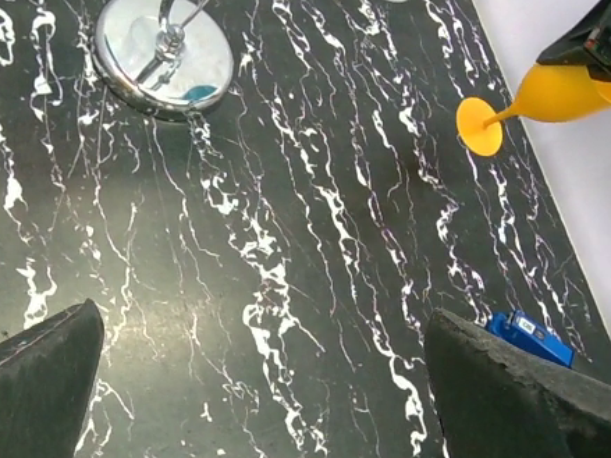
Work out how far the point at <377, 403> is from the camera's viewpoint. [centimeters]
54

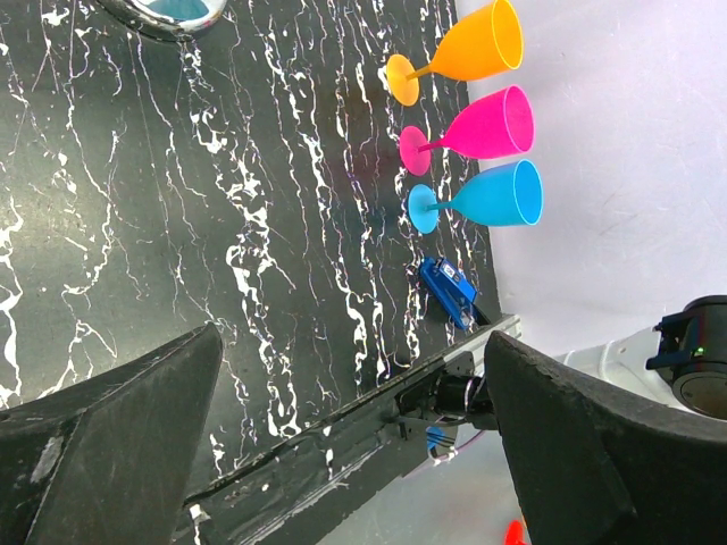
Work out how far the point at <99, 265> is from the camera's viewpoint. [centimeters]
36

